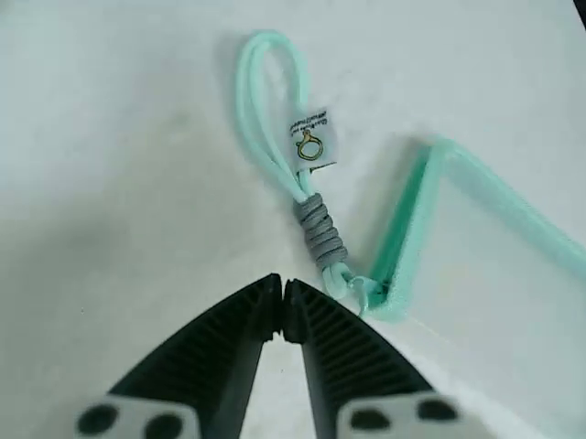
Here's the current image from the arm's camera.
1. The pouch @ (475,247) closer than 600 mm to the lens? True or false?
True
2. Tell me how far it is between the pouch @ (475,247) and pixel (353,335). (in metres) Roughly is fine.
The actual distance between the pouch @ (475,247) and pixel (353,335) is close to 0.18 m.
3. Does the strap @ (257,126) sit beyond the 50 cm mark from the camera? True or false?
False
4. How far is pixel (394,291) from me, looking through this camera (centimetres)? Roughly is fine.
The z-distance from the camera to pixel (394,291) is 20 cm.
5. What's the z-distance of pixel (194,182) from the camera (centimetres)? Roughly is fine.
Relative to the camera, pixel (194,182) sits at a depth of 19 cm.
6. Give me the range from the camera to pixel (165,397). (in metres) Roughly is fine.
Looking through the camera, pixel (165,397) is about 0.08 m away.
